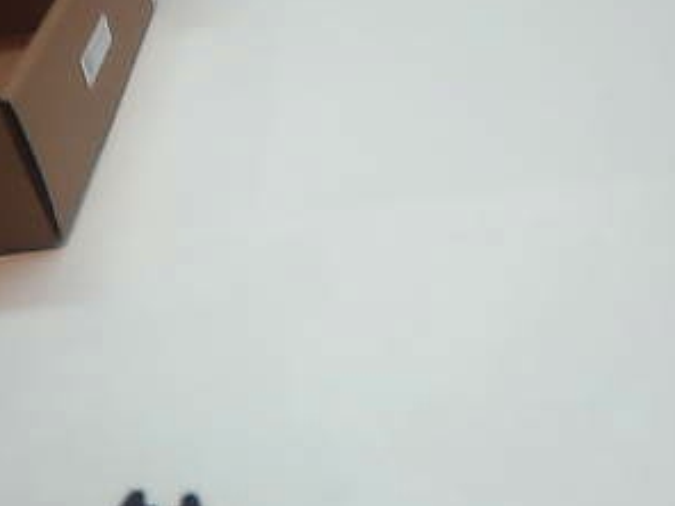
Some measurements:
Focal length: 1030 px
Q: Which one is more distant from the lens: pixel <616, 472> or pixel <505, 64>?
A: pixel <505, 64>
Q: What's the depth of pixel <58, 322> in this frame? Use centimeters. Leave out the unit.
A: 33.9
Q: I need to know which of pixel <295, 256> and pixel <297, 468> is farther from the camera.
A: pixel <295, 256>
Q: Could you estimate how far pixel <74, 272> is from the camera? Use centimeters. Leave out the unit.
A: 35.7
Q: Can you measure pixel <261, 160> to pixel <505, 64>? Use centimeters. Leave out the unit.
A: 10.3
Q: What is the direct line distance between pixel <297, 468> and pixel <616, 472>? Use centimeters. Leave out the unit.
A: 7.8
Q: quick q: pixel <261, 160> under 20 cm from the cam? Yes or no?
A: No.
